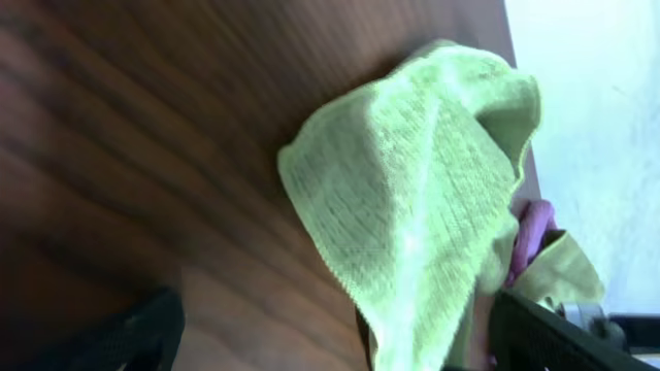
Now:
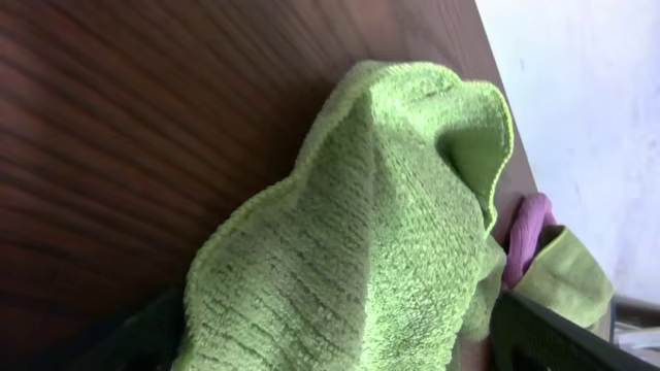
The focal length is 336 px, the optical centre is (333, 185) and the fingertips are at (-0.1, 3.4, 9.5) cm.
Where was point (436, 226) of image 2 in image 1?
[480, 164]
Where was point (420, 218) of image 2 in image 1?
[468, 157]
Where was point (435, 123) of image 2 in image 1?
[477, 102]
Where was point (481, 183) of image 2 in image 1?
[512, 149]
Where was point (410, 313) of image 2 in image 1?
[452, 231]
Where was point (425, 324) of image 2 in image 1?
[463, 238]
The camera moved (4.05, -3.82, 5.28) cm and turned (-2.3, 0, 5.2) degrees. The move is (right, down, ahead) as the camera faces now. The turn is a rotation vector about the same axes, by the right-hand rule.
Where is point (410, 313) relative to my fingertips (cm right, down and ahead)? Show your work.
In image 1: (452, 231)
Lens distortion: small
With the camera's turn undone = (452, 231) rotated by (2.3, 0, -5.2) degrees = (455, 206)
Parallax in y = 206 − 313 = -107 px
Pixels from centre = 206 − 185 = 21 px
Depth = (focal length × move down − pixels from centre × move ahead) ÷ parallax = (336 × (-3.82) − 21 × 5.28) ÷ (-107) = (-1283.52 − 110.88) ÷ (-107) = -1394.4 ÷ (-107) = 13.0 cm
Right of the camera = (x − centre x) × depth ÷ focal length = (410 − 333) × 13.0 ÷ 336 = 3.0 cm
Down from the camera = (y − centre y) × depth ÷ focal length = (313 − 185) × 13.0 ÷ 336 = 5.0 cm
From the fingertips = (right, down, depth) − fingertips = (3.0, 5.0, 13.0) − (-0.1, 3.4, 9.5) = (3.1, 1.6, 3.5) cm
Would closing now pinch that exact spot? no
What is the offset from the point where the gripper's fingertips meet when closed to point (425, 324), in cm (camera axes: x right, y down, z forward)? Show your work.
In image 1: (463, 238)
Lens distortion: small
With the camera's turn undone = (463, 238) rotated by (2.3, 0, -5.2) degrees = (466, 212)
Parallax in y = 212 − 324 = -112 px
Pixels from centre = 212 − 185 = 27 px
Depth = (focal length × move down − pixels from centre × move ahead) ÷ parallax = (336 × (-3.82) − 27 × 5.28) ÷ (-112) = (-1283.52 − 142.56) ÷ (-112) = -1426.08 ÷ (-112) = 12.7 cm
Right of the camera = (x − centre x) × depth ÷ focal length = (425 − 333) × 12.7 ÷ 336 = 3.5 cm
Down from the camera = (y − centre y) × depth ÷ focal length = (324 − 185) × 12.7 ÷ 336 = 5.3 cm
From the fingertips = (right, down, depth) − fingertips = (3.5, 5.3, 12.7) − (-0.1, 3.4, 9.5) = (3.6, 1.9, 3.2) cm
Would closing now pinch that exact spot? no
